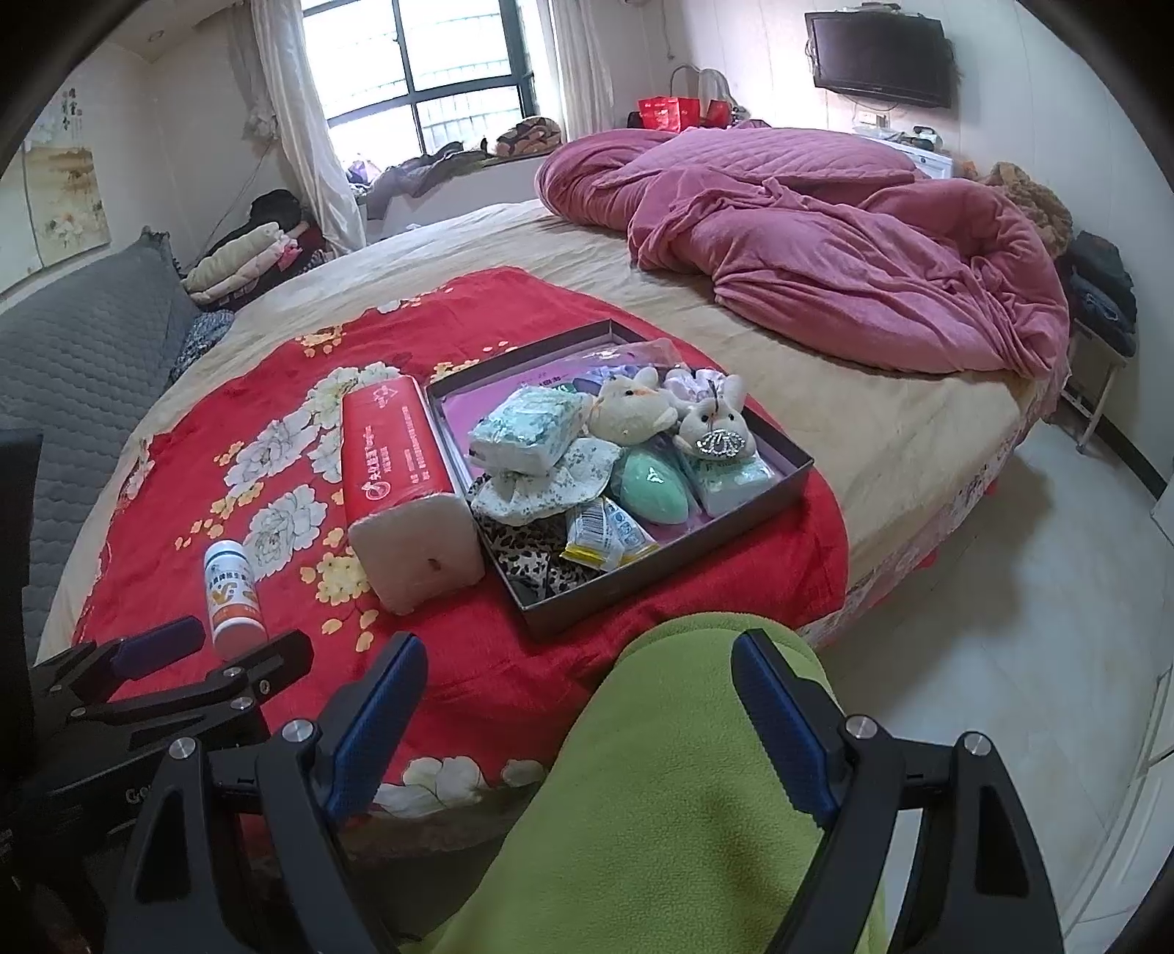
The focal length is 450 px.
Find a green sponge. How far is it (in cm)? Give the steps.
Location: (654, 485)
Edge pixels: (619, 462), (690, 514)
Size in pixels = sqrt((690 - 619)^2 + (514 - 462)^2) = 88 px
Physical size: about 5.8 cm
Distance = focal length * physical size / size in pixels = 450 * 5.8 / 88 = 29.7 cm
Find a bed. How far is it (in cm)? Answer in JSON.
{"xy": [844, 368], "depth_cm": 43.0}
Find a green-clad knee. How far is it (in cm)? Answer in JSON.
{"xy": [661, 771], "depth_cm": 15.3}
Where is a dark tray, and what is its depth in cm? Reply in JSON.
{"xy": [649, 568], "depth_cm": 26.3}
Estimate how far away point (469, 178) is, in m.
2.272
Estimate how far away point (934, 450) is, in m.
0.357
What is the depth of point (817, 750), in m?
0.068
